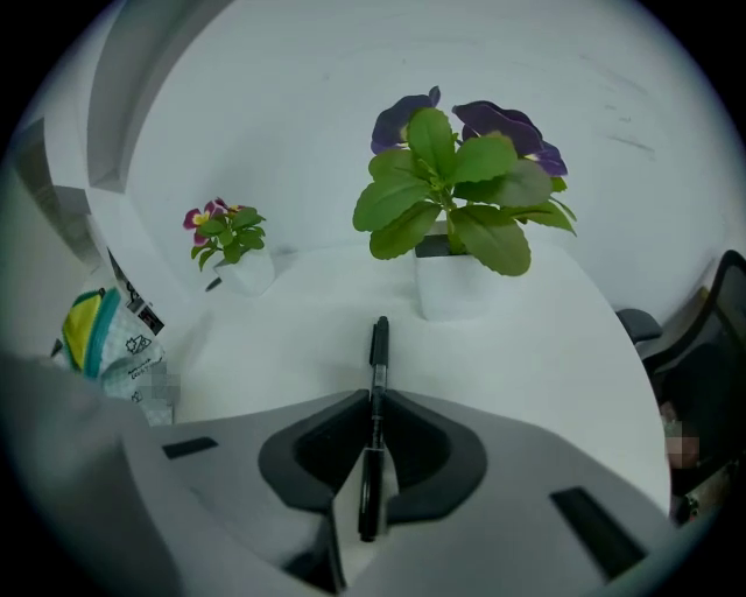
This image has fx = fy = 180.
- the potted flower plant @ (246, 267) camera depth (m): 0.211
